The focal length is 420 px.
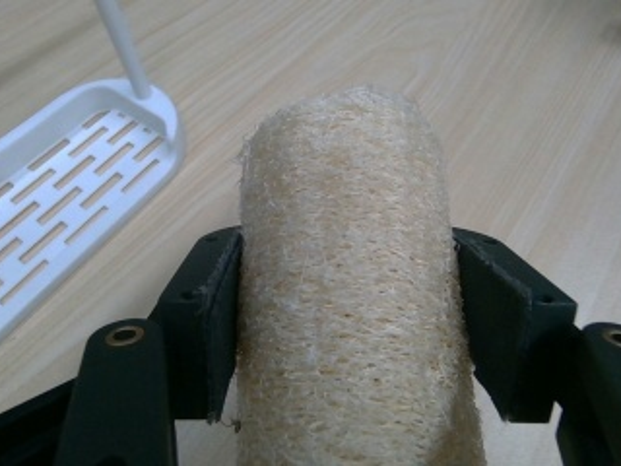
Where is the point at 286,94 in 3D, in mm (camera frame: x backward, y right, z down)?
(-221, -13, -73)

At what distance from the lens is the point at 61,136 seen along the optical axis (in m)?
0.201

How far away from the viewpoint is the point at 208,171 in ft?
0.642

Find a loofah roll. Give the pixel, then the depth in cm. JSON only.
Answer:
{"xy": [348, 282], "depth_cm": 6.4}

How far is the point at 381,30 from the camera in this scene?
249 millimetres

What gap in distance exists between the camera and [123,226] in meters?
0.181

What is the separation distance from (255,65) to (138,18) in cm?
8.2

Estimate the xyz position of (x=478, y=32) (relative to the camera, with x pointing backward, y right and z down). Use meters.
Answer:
(-0.251, 0.100, -0.120)

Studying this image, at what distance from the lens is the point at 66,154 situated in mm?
196

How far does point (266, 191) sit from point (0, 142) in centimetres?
17.0

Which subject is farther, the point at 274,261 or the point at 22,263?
the point at 22,263

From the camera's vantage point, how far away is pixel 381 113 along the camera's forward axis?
7.5cm

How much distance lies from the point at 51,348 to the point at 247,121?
0.131 m

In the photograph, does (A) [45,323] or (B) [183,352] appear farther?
(A) [45,323]

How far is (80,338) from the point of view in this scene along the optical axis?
0.157 metres

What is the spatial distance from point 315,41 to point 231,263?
0.658 ft

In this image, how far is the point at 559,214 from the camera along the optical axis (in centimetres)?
18.9
